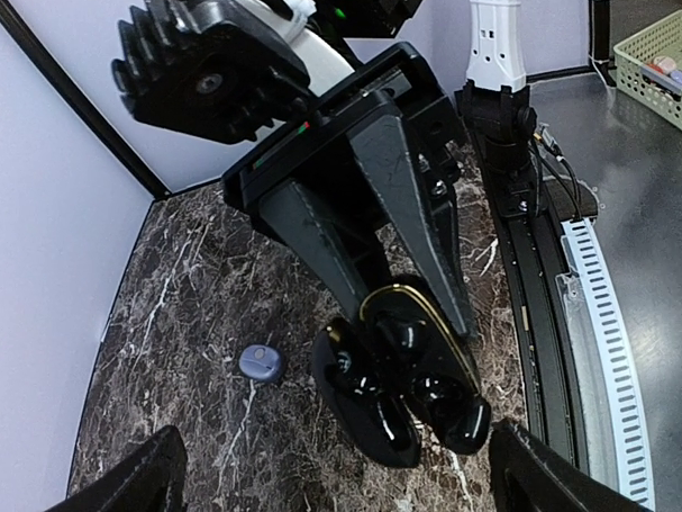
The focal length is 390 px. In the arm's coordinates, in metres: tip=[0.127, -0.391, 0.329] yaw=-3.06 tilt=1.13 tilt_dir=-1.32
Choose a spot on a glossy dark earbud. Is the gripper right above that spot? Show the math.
Glossy dark earbud: at (373, 415)
Going straight down, the gripper lands at: (353, 453)
Offset right in the image ≈ 0.008 m
Offset up in the image ≈ 0.009 m
Image right, in the arm's axes = (cos(yaw), sin(yaw)) = (cos(-3.06), sin(-3.06)) = (-0.997, -0.082)
Image up, in the arm's axes = (-sin(yaw), cos(yaw)) = (0.082, -0.997)
Move = offset right * image right + offset up * image up = 0.008 * (-0.997, -0.082) + 0.009 * (0.082, -0.997) = (-0.007, -0.010) m
Target = tip + move = (0.127, -0.391) + (-0.007, -0.010) = (0.120, -0.401) m
Length of the move = sqrt((-0.007)^2 + (-0.010)^2) = 0.012 m
Lined up (within 0.02 m)? 0.012 < 0.02, so yes
